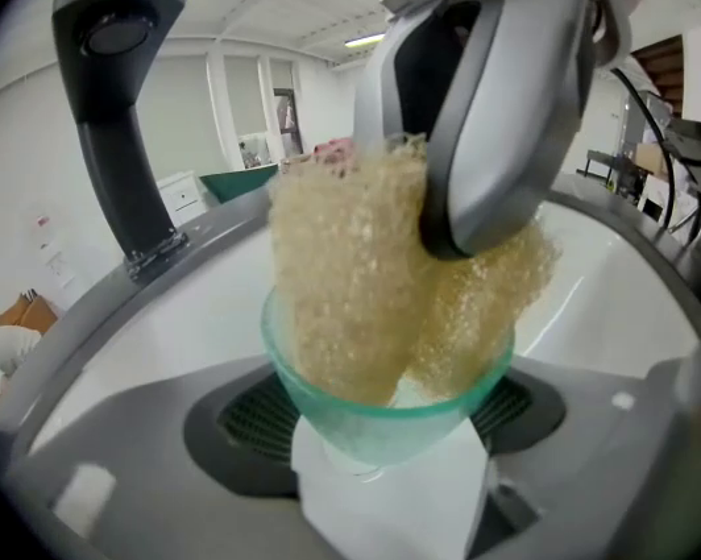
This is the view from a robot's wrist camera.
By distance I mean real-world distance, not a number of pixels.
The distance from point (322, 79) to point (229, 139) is 2.73 metres.
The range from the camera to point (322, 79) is 3.20 metres.
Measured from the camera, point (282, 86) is 2.82 metres away.
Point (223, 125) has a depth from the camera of 2.29 metres.
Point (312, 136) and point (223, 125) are 2.06 metres apart.
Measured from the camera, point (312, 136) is 3.77 metres away.
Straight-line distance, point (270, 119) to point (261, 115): 0.19 metres.
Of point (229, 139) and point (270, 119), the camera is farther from point (270, 119).
